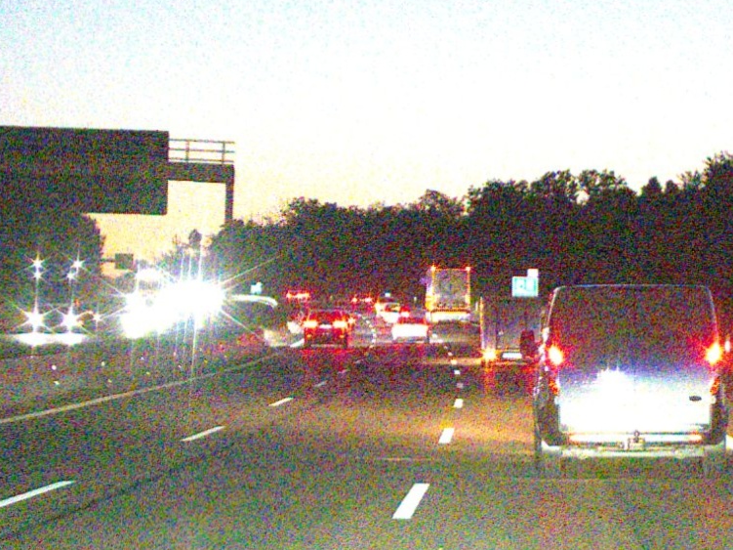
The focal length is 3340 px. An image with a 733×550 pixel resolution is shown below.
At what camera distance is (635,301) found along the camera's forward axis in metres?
32.6

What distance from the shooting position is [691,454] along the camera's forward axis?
32.4 meters

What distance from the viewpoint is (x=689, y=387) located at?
107 feet

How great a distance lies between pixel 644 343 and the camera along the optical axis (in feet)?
107

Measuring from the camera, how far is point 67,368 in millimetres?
67322
